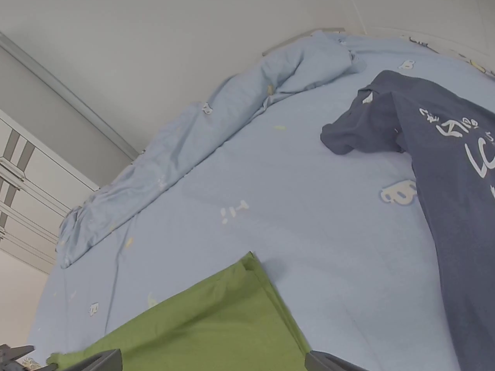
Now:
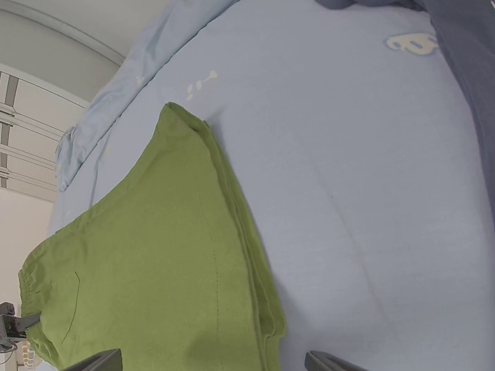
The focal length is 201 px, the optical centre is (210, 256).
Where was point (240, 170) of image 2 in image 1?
[286, 298]
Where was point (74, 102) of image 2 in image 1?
[83, 183]
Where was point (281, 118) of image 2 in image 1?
[312, 260]
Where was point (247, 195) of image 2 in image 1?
[295, 319]
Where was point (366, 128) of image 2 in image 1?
[371, 271]
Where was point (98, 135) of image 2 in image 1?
[113, 225]
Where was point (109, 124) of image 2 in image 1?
[126, 217]
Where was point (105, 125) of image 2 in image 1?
[122, 217]
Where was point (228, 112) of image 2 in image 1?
[266, 246]
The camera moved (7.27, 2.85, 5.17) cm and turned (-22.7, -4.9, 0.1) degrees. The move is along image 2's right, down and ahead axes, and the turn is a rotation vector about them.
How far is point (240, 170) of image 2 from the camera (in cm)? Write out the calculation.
Match in image 1: (286, 298)
Lens distortion: small
With the camera's turn undone = (286, 298) rotated by (22.7, 4.9, -0.1) degrees = (306, 217)
Parallax in x = 306 - 240 = 66 px
Pixels from centre = 306 - 210 = 96 px
Depth = (focal length * move right - pixels from centre * move ahead) / parallax = (201 * 7.27 - 96 * 5.17) / 66 = (1461.27 - 496.32) / 66 = 964.95 / 66 = 14.6 cm
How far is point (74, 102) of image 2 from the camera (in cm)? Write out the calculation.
Match in image 1: (83, 183)
Lens distortion: too large to triangulate
Depth by eye ~ 83.5 cm
